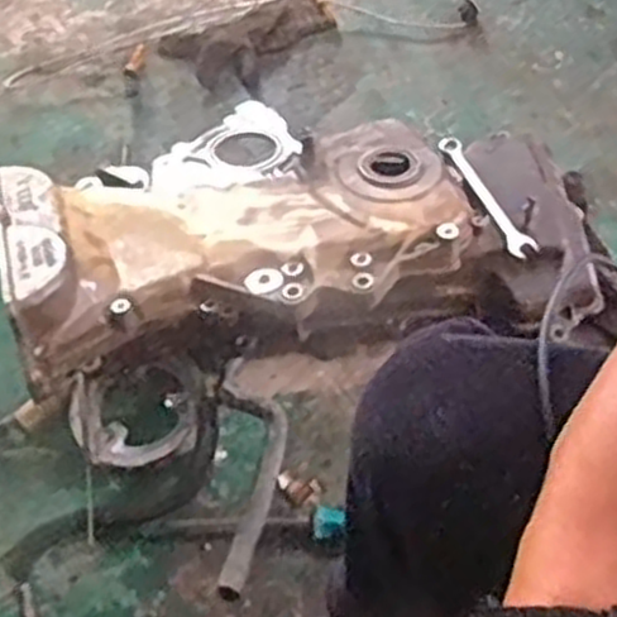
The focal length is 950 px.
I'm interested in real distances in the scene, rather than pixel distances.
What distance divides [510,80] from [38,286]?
0.570 m

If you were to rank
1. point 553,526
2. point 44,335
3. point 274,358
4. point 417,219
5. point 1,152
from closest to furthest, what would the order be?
point 553,526
point 44,335
point 417,219
point 274,358
point 1,152

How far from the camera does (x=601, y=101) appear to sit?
99.1cm

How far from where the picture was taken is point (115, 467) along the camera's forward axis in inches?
33.95

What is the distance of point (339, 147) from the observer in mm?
869

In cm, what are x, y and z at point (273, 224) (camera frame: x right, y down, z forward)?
(-2.9, -7.3, 81.2)

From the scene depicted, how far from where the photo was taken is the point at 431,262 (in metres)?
0.775

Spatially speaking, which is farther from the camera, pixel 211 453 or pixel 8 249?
pixel 211 453

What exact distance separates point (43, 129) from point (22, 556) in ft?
1.456

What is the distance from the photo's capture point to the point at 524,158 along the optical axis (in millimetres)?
895

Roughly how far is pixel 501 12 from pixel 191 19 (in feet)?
1.165

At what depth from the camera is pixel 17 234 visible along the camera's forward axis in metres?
0.743

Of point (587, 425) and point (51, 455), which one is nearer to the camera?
point (587, 425)

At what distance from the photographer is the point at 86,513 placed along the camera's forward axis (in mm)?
852

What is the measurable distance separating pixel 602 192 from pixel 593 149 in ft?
0.161

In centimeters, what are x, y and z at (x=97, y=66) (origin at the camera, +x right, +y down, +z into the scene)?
(-23.1, -26.9, 106.0)

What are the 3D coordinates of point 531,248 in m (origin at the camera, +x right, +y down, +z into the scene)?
(0.199, -0.053, 0.827)

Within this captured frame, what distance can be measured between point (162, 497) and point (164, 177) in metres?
0.287

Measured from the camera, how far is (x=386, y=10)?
106.9 cm

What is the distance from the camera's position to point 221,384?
2.815 ft

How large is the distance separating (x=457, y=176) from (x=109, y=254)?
32.1cm

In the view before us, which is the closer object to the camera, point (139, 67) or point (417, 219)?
point (417, 219)

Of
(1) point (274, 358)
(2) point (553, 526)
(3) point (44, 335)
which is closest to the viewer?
(2) point (553, 526)
